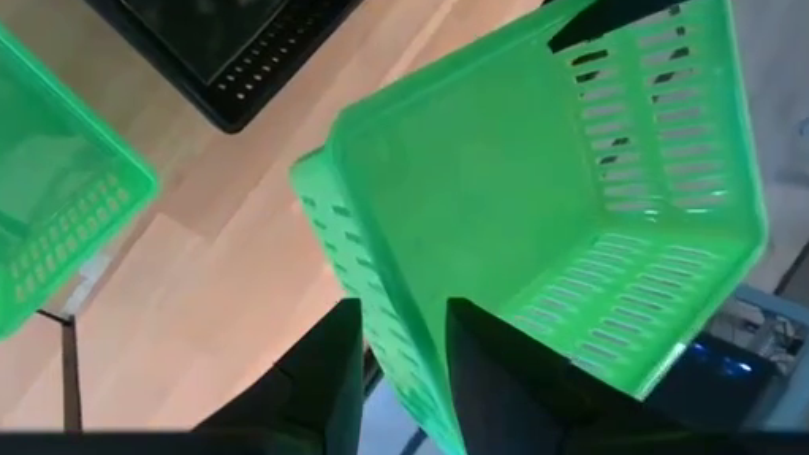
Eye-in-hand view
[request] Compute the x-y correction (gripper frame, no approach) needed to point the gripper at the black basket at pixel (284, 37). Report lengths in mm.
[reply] Move 47 mm to the left and 62 mm up.
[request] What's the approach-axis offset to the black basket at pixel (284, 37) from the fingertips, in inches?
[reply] It's 8.0 in.
